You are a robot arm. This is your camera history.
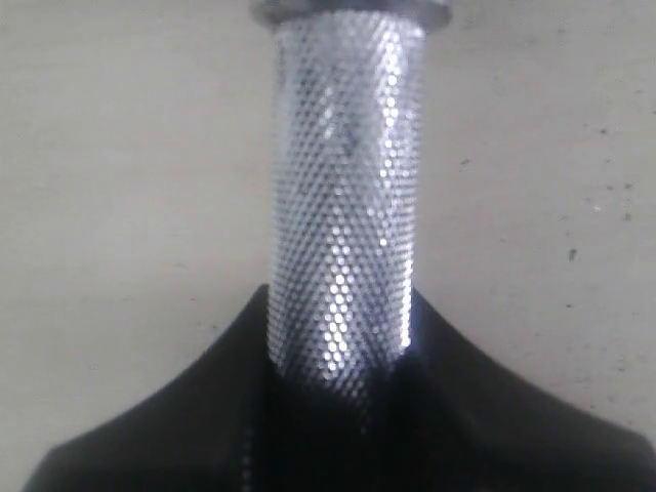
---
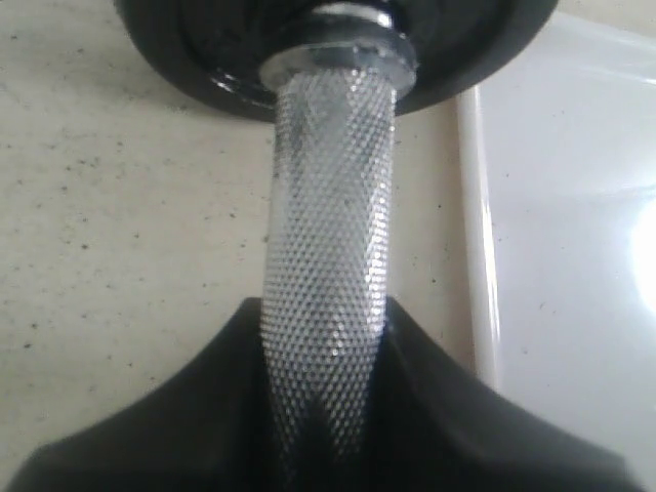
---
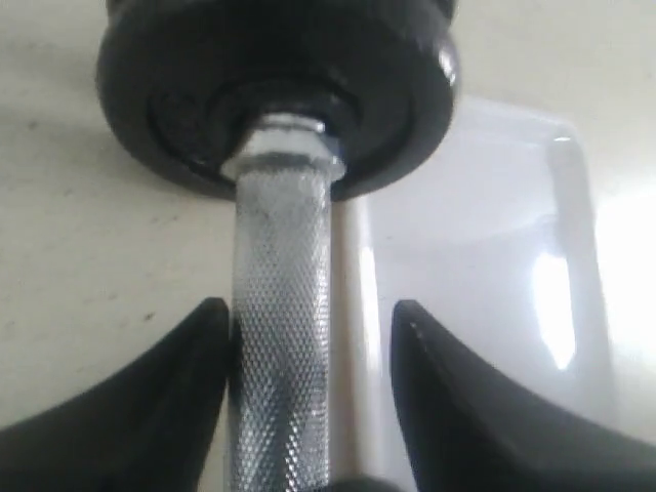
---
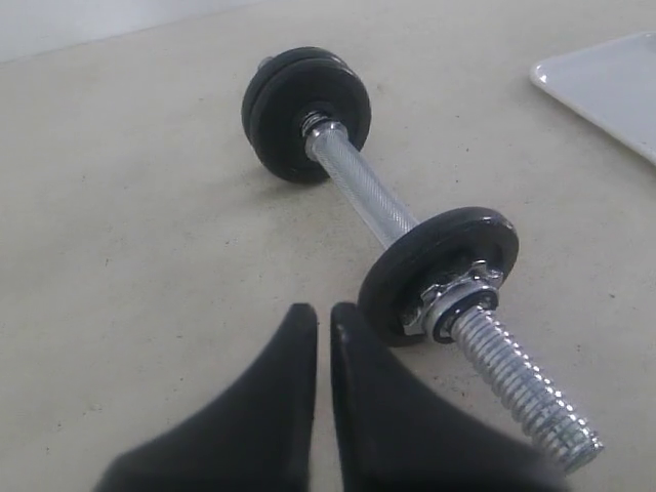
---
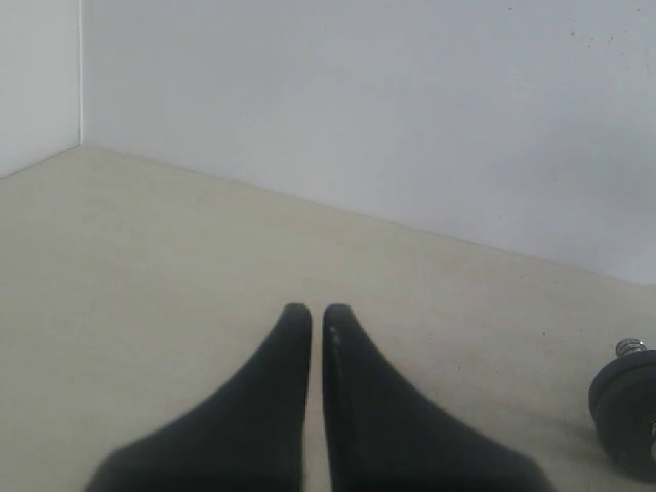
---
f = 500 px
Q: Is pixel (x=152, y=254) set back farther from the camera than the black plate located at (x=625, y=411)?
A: Yes.
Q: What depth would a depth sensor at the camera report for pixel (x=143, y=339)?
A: The distance from the camera to pixel (x=143, y=339) is 35.1 cm.
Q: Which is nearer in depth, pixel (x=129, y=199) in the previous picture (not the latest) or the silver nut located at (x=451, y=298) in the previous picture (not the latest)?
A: Looking at pixel (x=129, y=199) in the previous picture (not the latest) and the silver nut located at (x=451, y=298) in the previous picture (not the latest), what sits nearer the lens is the silver nut located at (x=451, y=298) in the previous picture (not the latest).
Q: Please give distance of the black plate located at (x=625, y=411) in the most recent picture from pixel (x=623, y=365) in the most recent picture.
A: A straight line from the black plate located at (x=625, y=411) in the most recent picture to pixel (x=623, y=365) in the most recent picture would be 2.8 cm long.
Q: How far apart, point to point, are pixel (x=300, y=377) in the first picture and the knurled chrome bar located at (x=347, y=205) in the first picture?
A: The vector from pixel (x=300, y=377) in the first picture to the knurled chrome bar located at (x=347, y=205) in the first picture has a length of 3.0 cm.
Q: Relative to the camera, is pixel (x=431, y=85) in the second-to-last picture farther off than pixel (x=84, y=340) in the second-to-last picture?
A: Yes.
